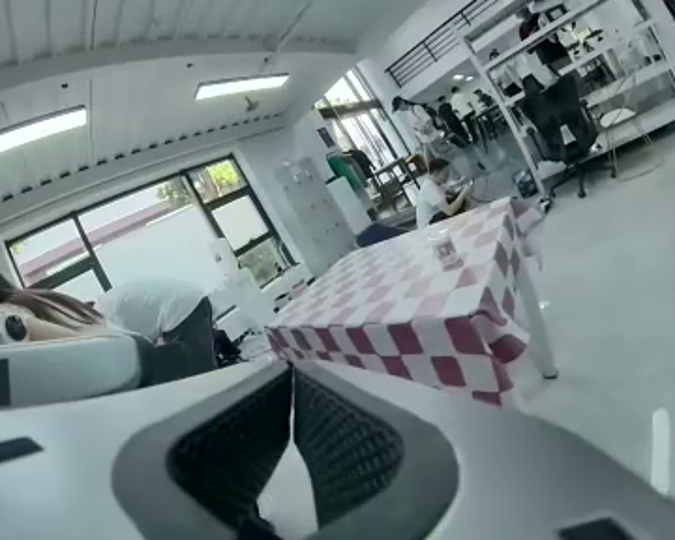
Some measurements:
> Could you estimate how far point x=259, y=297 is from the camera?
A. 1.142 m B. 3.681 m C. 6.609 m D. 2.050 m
B. 3.681 m
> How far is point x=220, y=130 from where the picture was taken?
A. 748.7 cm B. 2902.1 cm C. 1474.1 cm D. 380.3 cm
D. 380.3 cm
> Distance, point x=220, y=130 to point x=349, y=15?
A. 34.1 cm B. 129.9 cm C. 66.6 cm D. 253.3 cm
D. 253.3 cm
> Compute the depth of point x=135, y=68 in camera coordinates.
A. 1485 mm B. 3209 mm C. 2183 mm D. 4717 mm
A. 1485 mm
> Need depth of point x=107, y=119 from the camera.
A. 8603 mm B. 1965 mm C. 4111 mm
B. 1965 mm
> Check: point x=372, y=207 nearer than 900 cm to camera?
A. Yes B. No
A. Yes
